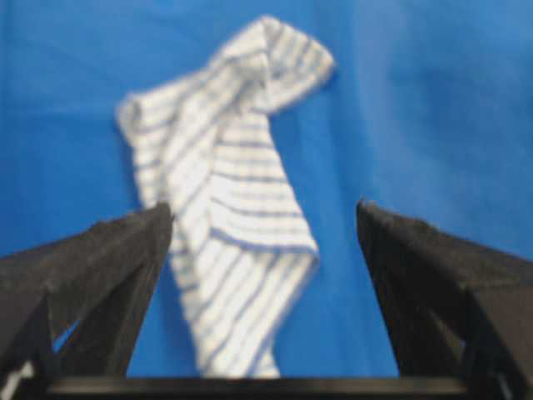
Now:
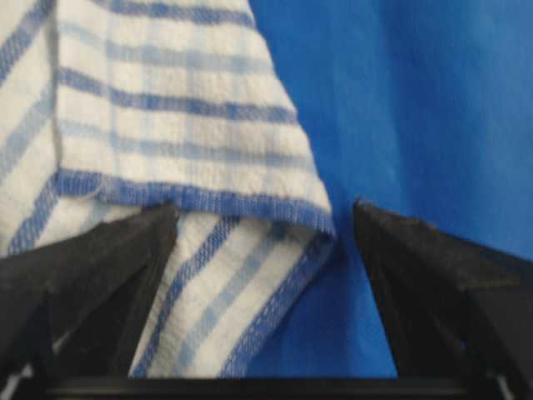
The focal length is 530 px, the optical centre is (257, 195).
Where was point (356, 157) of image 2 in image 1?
[326, 247]
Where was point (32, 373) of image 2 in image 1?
on the gripper
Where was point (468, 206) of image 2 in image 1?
hidden
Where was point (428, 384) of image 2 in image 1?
on the gripper
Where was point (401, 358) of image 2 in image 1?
on the gripper
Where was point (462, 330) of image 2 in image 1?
on the gripper
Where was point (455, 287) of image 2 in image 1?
on the gripper
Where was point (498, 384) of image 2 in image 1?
on the gripper
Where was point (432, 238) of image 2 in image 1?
on the gripper
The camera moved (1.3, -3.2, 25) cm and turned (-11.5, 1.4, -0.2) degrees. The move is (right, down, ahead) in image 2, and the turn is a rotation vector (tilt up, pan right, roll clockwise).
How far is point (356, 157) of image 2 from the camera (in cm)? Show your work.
Same point in image 1: (326, 247)
Lens distortion: small
Corrected for the turn = (326, 247) rotated by (11.5, -1.4, 0.2) degrees = (313, 140)
Parallax in x = 313 - 356 = -43 px
Pixels from centre = 313 - 257 = 56 px
Depth = (focal length * move right - pixels from centre * move ahead) / parallax = (530 * 1.3 - 56 * 25) / (-43) = (689 - 1400) / (-43) = -711 / (-43) = 16.5 cm
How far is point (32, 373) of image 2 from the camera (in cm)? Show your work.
Same point in image 1: it moves with the camera, so can't triangulate
Depth by eye ≈ 8.7 cm
